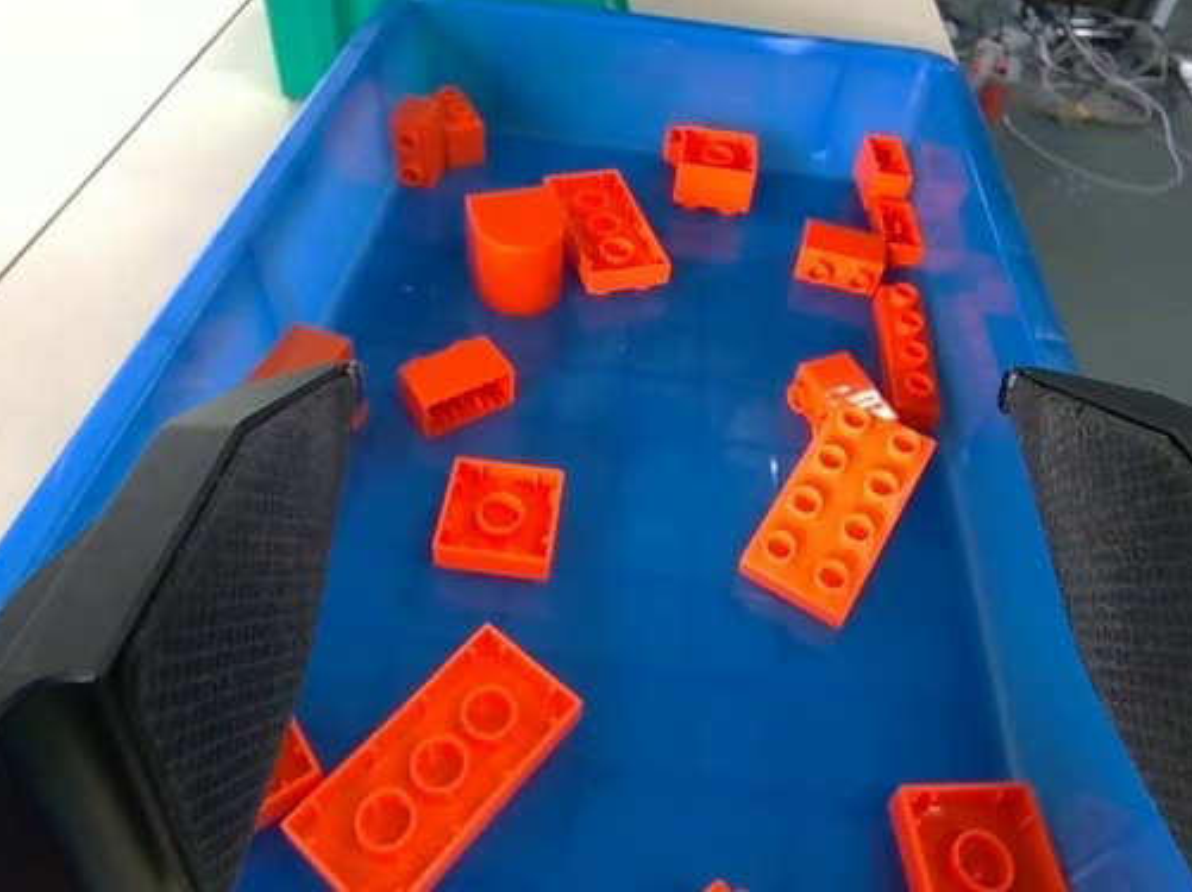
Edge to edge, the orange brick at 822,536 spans 2.9cm.
